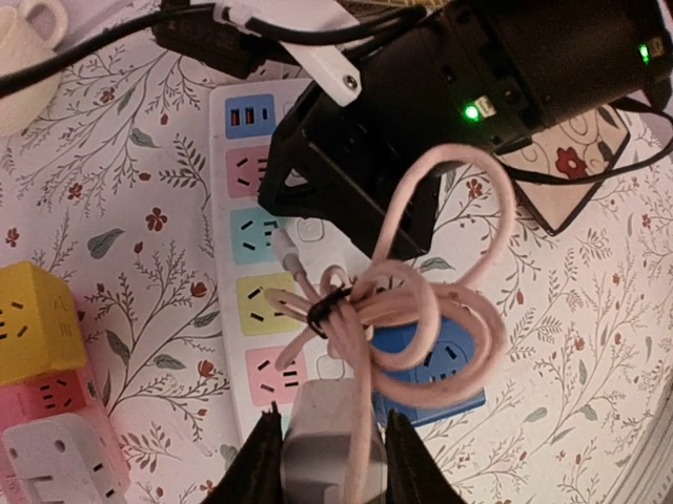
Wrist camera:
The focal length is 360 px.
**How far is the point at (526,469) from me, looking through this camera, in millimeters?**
Approximately 225 millimeters

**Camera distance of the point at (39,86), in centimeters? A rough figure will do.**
Approximately 22 centimeters

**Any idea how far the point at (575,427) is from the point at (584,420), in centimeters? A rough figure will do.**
Approximately 1 centimeter

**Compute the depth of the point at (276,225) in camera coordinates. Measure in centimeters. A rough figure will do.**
Approximately 21 centimeters

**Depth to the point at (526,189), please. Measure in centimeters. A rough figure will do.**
Approximately 26 centimeters

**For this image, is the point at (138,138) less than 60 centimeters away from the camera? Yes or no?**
Yes

